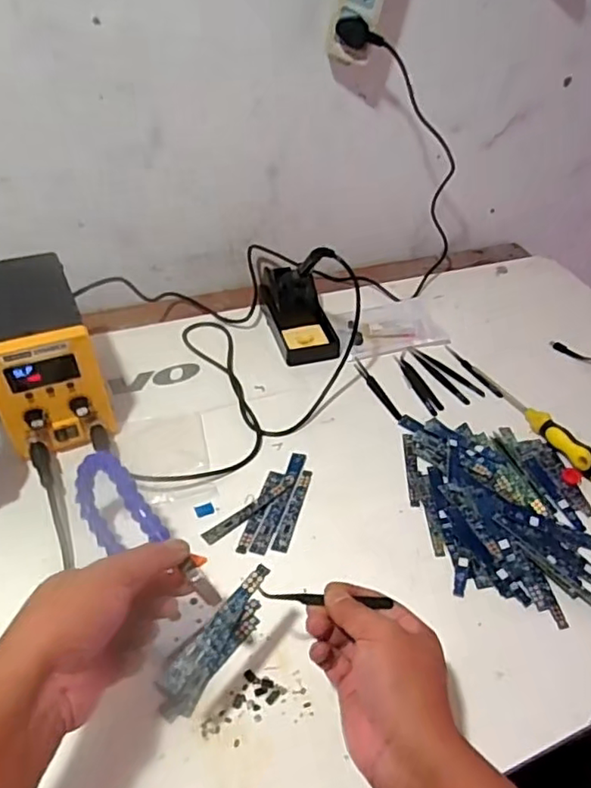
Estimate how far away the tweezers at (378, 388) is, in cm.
73.4
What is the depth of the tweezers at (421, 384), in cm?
75.3
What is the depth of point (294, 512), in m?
0.600
